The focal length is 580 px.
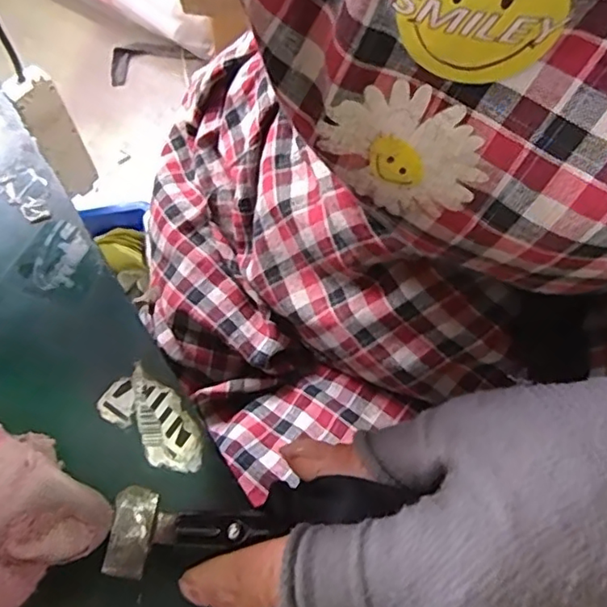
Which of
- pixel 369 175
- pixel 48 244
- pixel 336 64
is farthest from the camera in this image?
pixel 48 244

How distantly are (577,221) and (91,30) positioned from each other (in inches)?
55.62

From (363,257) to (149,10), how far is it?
114.7 cm

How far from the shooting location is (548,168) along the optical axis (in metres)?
0.16

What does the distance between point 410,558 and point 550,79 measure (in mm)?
123

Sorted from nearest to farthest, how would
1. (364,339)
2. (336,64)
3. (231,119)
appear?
(336,64), (364,339), (231,119)

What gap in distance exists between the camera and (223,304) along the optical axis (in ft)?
1.18

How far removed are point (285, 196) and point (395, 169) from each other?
0.14m

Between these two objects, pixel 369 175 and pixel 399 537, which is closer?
pixel 399 537

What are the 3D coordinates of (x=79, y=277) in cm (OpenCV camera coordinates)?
(-8.7, -1.0, 22.5)

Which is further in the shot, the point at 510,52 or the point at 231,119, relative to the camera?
the point at 231,119

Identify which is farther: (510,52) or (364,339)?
(364,339)

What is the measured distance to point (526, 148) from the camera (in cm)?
15.8

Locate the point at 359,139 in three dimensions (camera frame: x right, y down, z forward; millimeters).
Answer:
(17, -50, 178)

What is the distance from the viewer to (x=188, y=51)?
1.27 meters

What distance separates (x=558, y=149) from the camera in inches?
6.05

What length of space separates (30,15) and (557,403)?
1.56 m

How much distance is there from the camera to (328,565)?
0.467ft

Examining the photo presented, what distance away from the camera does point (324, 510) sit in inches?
6.47

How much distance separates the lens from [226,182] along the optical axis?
0.37 metres

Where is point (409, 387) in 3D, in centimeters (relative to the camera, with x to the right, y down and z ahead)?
(5.6, 4.4, 30.5)

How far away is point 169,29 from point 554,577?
1299mm

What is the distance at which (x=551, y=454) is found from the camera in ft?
0.46
